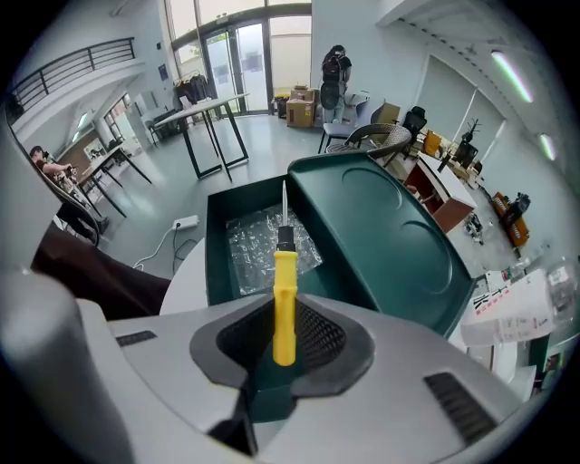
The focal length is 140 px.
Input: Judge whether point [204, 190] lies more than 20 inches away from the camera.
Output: yep
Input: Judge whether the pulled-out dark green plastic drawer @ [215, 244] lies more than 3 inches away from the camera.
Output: yep
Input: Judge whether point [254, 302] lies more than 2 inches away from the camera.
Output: yep
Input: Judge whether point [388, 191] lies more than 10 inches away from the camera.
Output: nope
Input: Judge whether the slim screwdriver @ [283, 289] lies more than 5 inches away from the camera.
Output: nope
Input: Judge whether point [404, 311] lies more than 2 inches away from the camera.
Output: yep
